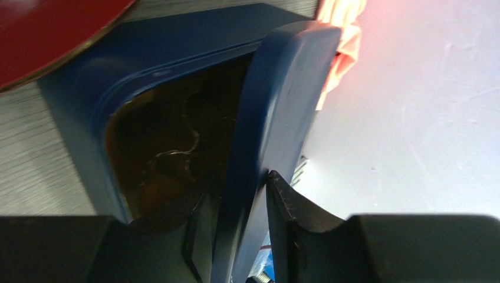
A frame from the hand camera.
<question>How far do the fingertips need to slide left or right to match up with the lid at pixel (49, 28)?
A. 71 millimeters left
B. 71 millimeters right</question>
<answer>A. 71 millimeters left</answer>
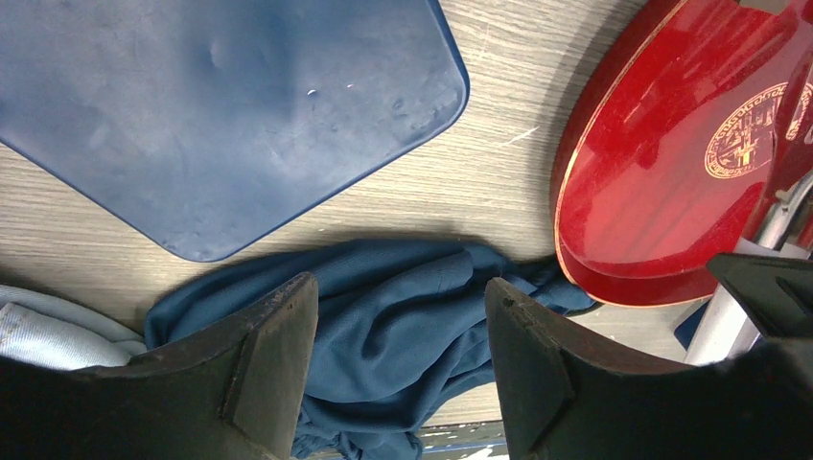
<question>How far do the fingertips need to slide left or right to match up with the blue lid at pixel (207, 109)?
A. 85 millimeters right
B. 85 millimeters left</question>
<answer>B. 85 millimeters left</answer>
